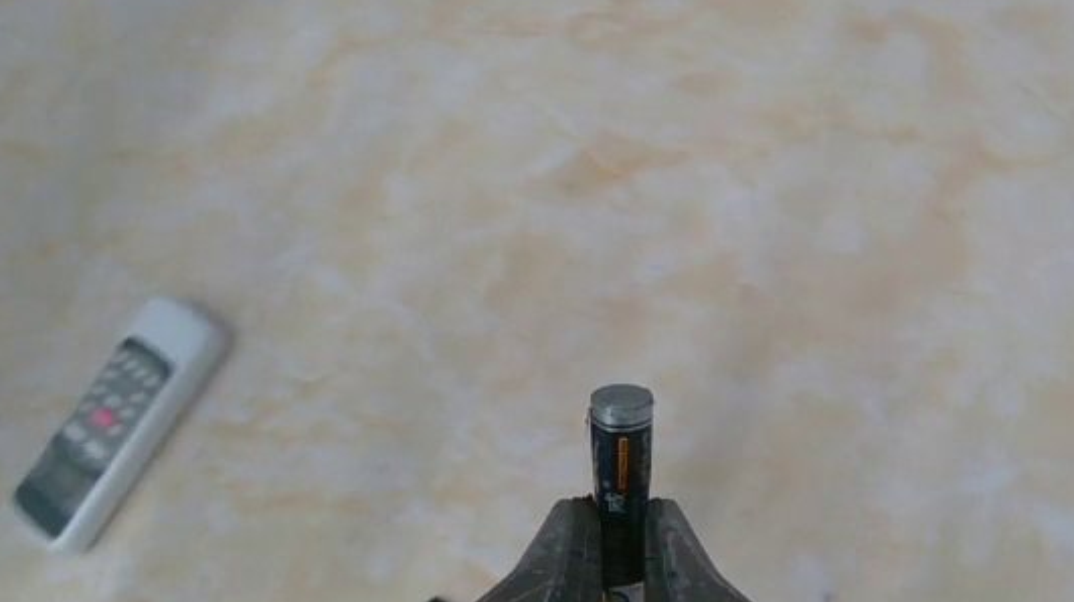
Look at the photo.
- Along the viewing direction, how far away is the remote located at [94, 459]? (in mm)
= 426
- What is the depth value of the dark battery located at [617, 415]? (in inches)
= 5.3
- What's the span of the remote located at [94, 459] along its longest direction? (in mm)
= 132
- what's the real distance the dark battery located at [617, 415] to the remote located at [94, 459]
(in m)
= 0.396
